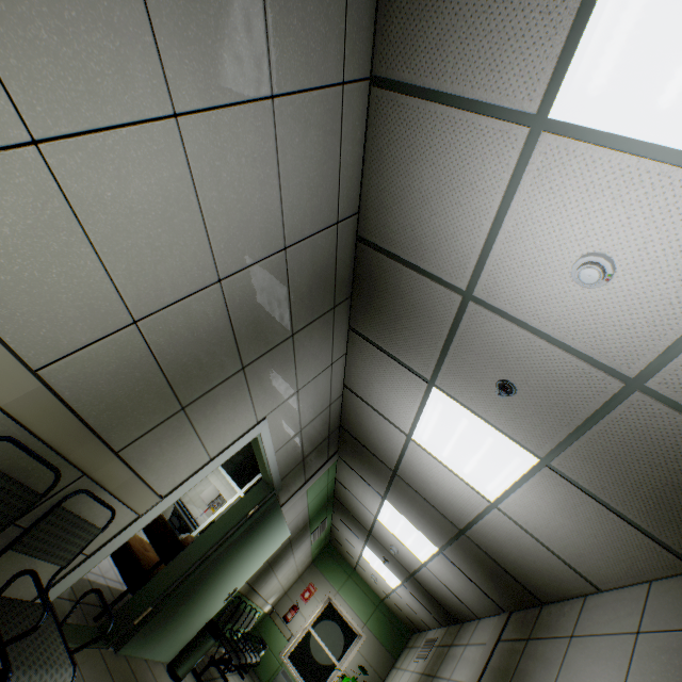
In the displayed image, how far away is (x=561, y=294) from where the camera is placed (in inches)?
72.5

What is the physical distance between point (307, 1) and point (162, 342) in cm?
176

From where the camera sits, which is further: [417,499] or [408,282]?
[417,499]

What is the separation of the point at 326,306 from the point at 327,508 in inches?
236

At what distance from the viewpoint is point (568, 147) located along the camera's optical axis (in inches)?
58.9

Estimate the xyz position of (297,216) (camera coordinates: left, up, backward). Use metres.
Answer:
(0.27, 0.78, -2.13)

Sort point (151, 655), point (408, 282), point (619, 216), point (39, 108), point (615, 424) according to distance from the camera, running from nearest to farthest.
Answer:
point (39, 108) < point (619, 216) < point (615, 424) < point (408, 282) < point (151, 655)

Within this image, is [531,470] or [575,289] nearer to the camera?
[575,289]

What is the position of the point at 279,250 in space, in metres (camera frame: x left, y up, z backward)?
(0.39, 0.57, -2.18)

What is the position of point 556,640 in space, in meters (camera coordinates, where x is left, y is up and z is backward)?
(-1.90, -2.65, -3.01)

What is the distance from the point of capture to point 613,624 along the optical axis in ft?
8.24

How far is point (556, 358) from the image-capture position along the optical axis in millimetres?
2051

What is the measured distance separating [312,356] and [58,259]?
2145 millimetres

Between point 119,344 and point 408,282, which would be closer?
point 119,344

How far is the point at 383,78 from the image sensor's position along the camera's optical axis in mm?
1911

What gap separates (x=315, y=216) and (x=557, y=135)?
135cm

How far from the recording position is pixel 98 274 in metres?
1.46

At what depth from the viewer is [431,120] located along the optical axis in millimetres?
1839

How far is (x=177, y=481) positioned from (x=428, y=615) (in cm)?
675

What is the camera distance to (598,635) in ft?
8.46

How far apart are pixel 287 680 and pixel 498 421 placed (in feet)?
30.9

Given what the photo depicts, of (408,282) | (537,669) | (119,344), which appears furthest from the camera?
(537,669)

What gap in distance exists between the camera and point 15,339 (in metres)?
1.36
